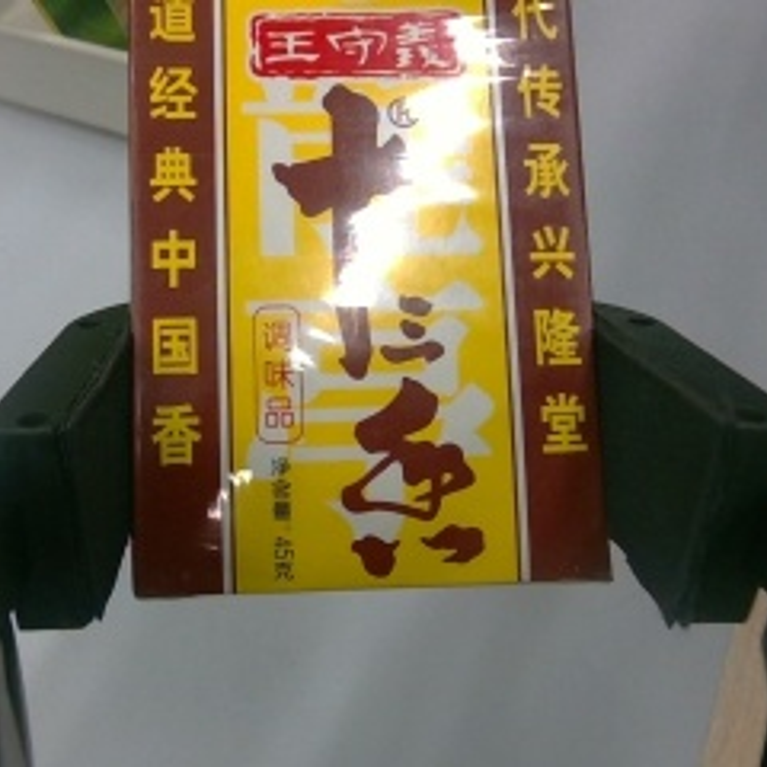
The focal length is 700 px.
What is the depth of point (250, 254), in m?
0.079
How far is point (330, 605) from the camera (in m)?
0.177
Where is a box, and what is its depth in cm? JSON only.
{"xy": [365, 417], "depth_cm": 7.8}
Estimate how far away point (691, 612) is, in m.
0.066
